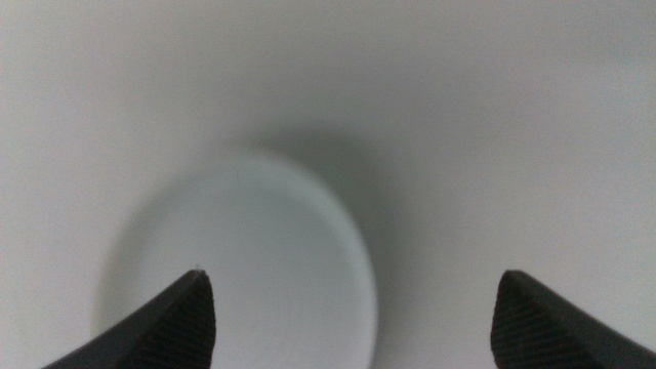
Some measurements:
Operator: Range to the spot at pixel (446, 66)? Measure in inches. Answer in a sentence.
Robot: The range from the camera to the spot at pixel (446, 66) is 11.0 inches.
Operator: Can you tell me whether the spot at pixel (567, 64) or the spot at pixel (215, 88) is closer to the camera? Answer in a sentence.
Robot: From the camera's viewpoint, the closer of the spot at pixel (567, 64) and the spot at pixel (215, 88) is the spot at pixel (567, 64).
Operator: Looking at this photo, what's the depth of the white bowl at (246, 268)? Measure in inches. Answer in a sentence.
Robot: The camera depth at the white bowl at (246, 268) is 11.5 inches.
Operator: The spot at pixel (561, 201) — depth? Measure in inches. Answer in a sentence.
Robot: Relative to the camera, the spot at pixel (561, 201) sits at a depth of 9.7 inches.
